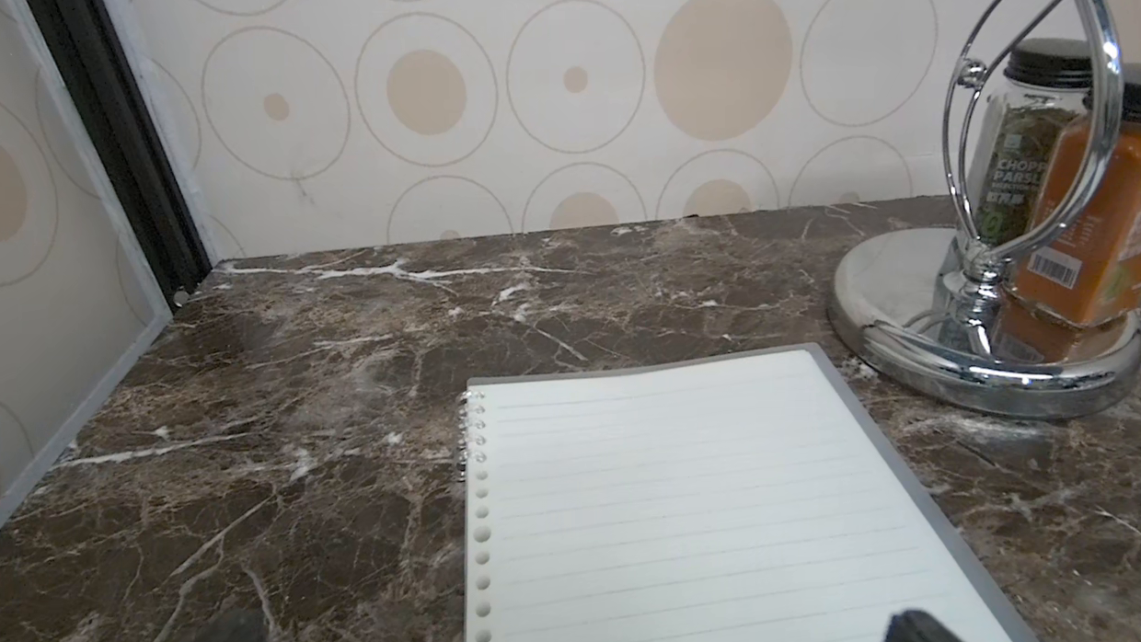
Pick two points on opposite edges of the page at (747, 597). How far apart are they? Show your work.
Actual size ≈ 18.3 cm
Opposite edges: (466, 600), (979, 596)
Size in the image = sqrt((979 - 466)^2 + (600 - 596)^2) = 513 px
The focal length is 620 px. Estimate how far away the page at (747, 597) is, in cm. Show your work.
Distance = focal length * actual size / size in the image = 620 * 18.3 / 513 = 22.1 cm
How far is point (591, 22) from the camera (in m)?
0.447
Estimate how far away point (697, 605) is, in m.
0.220
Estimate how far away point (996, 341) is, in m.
0.299
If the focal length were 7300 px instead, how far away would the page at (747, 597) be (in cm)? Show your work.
Distance = focal length * actual size / size in the image = 7300 * 18.3 / 513 = 260.4 cm
